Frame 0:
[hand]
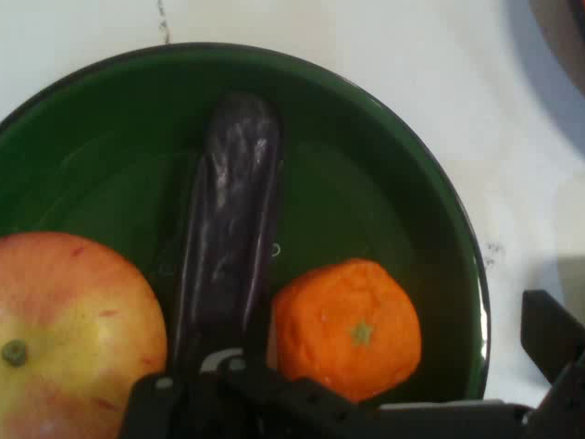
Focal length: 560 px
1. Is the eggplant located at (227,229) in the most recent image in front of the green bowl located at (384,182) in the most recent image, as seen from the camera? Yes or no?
Yes.
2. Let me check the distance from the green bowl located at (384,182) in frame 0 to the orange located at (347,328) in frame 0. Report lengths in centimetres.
About 7.9 cm.
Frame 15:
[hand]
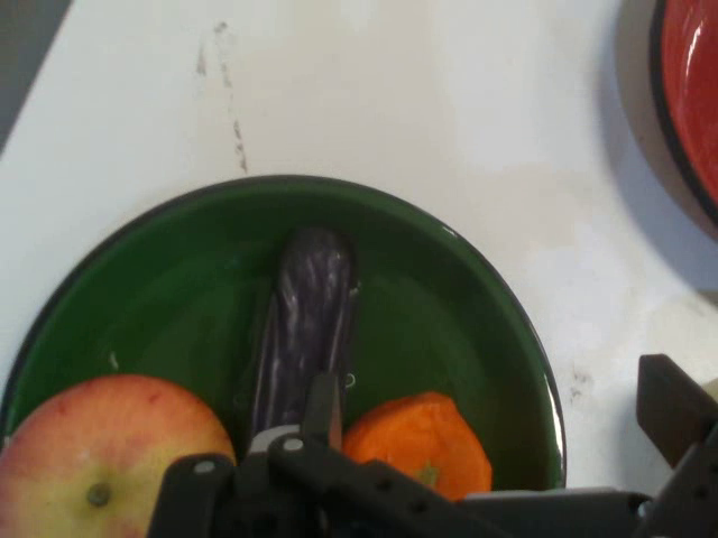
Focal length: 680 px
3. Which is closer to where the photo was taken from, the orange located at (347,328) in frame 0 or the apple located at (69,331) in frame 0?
The apple.
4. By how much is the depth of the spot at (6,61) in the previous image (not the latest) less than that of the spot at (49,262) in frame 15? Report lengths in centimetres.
5.0 cm.
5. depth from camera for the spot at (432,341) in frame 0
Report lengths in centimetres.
About 23.7 cm.
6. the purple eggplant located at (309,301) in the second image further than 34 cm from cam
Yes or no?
No.
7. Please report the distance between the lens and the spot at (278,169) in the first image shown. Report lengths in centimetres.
About 22.9 cm.
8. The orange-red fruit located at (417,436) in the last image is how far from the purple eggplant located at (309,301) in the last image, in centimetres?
About 6.7 cm.
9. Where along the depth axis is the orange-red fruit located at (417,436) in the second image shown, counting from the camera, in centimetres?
About 24.8 cm.
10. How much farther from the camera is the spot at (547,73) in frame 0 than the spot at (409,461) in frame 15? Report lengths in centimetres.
4.6 cm.
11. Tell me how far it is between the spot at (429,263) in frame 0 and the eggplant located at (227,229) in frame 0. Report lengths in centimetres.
About 9.0 cm.
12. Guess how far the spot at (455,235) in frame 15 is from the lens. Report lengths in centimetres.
About 29.1 cm.
